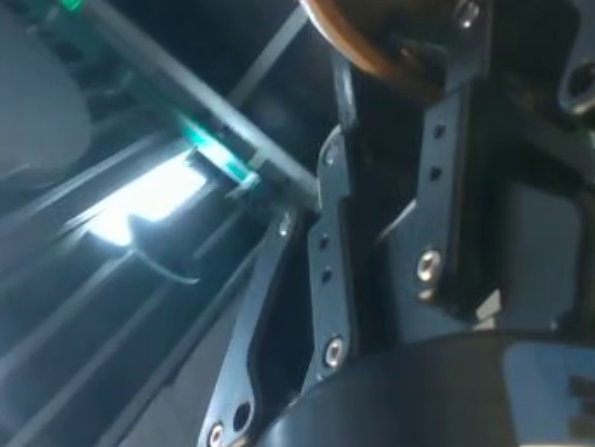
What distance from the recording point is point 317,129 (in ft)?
14.947

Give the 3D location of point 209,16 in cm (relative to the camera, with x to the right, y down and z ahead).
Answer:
(-38.4, -90.7, 458.9)

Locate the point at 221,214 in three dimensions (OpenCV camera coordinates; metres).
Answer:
(-0.301, -0.034, 4.198)

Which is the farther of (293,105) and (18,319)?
(293,105)

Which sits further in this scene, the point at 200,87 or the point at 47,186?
the point at 200,87

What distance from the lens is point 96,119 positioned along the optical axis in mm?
4121

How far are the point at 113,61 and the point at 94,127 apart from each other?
0.471m

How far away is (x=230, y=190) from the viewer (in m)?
4.241

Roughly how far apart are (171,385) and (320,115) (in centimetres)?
179.9

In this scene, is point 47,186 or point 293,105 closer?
point 47,186

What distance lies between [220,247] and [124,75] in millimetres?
931

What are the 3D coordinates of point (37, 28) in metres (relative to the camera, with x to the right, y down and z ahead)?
(-1.082, -0.811, 4.358)

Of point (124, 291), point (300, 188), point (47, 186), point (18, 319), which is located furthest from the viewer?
point (300, 188)

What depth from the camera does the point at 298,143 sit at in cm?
459.0

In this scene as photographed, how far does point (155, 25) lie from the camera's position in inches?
179.28

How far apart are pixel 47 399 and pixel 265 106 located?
2179 millimetres

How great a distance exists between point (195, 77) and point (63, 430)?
1961 millimetres

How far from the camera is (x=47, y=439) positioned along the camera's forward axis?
261.5cm

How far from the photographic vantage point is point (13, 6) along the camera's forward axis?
4.365 meters

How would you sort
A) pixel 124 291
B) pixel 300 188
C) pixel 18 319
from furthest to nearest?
pixel 300 188
pixel 124 291
pixel 18 319

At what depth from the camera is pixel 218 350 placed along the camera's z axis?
3357mm

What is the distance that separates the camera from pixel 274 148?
13.867 feet

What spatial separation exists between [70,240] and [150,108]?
4.131 ft
